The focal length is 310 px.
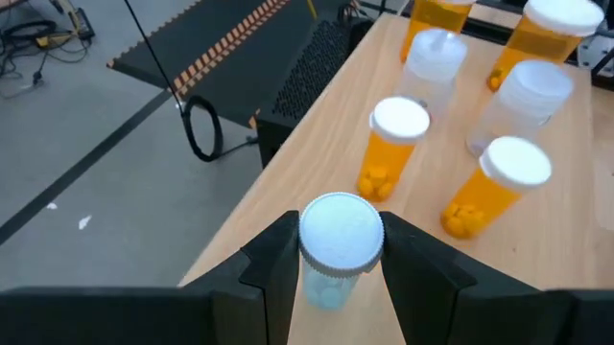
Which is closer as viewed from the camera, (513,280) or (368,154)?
(513,280)

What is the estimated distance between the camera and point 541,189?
19.6 cm

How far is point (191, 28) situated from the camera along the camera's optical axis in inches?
79.02

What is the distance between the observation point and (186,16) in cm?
208.0

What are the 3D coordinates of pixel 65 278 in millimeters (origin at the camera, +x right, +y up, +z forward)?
(-866, -365, 1090)

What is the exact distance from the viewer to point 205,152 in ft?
4.609

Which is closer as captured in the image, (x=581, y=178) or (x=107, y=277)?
(x=581, y=178)

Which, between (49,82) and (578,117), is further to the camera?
(49,82)

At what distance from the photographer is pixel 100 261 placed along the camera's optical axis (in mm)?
1131

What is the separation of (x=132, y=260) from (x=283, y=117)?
2.673ft

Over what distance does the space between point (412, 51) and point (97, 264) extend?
1.318 meters

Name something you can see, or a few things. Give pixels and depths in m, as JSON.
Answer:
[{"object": "orange bottles", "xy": [388, 149], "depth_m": 0.152}, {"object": "pale blue bottle", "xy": [339, 251], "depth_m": 0.088}]

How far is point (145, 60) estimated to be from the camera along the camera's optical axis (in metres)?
1.809

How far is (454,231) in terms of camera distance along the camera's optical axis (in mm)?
174

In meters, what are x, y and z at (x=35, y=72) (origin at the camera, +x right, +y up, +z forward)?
(-1.517, 0.573, 1.704)

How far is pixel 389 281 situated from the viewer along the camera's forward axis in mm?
95

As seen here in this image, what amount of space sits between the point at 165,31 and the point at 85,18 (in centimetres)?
49.0

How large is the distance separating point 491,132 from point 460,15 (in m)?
0.098
